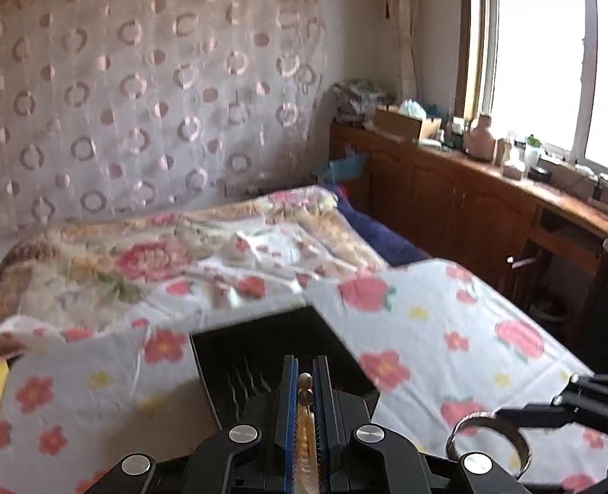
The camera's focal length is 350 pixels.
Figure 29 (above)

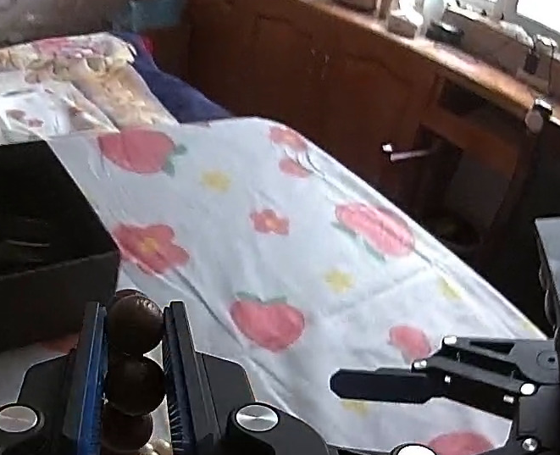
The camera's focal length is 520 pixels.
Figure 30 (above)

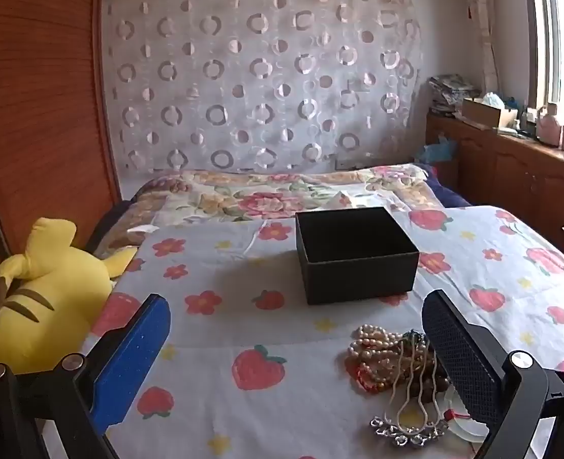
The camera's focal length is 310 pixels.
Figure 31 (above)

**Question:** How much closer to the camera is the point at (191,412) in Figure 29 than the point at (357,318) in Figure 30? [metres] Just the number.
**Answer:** 0.08

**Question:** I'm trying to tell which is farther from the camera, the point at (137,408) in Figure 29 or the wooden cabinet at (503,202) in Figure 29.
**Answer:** wooden cabinet at (503,202) in Figure 29

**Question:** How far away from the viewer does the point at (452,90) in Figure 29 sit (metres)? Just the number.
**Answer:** 1.83

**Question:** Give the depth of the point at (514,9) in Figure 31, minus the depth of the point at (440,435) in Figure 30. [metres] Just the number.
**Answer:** 0.98

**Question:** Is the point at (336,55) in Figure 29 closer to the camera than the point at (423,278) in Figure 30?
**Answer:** no

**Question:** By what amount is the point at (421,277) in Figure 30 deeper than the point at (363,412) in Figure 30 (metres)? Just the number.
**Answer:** 0.13

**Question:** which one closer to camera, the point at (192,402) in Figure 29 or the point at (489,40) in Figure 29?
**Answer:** point at (192,402) in Figure 29

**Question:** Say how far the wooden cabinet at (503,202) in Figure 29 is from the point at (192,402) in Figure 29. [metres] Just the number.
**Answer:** 1.42

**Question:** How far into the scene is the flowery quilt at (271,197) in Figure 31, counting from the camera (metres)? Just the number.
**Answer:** 1.33

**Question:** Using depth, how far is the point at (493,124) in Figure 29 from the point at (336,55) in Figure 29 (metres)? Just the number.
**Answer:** 1.15

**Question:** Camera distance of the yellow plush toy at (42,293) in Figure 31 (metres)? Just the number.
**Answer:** 0.49

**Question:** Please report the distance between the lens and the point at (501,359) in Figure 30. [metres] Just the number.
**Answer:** 0.25

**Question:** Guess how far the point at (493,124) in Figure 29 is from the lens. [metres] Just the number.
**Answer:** 1.48

